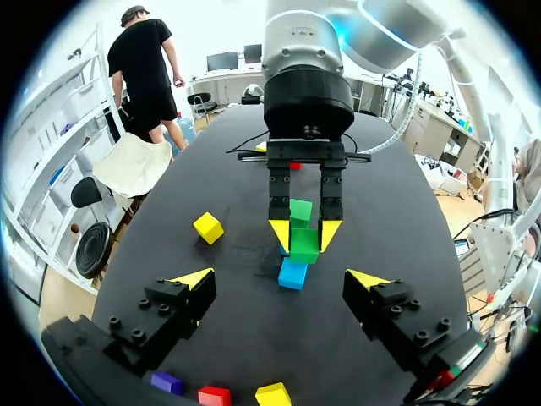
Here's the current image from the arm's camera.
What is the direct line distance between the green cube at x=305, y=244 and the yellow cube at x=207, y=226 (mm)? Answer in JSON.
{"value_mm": 147}
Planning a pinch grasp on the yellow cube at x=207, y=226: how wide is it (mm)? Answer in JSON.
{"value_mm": 43}
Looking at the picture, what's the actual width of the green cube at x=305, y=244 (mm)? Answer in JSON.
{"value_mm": 29}
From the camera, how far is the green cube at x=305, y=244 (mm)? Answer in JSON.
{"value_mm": 188}
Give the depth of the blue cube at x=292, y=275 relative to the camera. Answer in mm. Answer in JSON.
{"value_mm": 198}
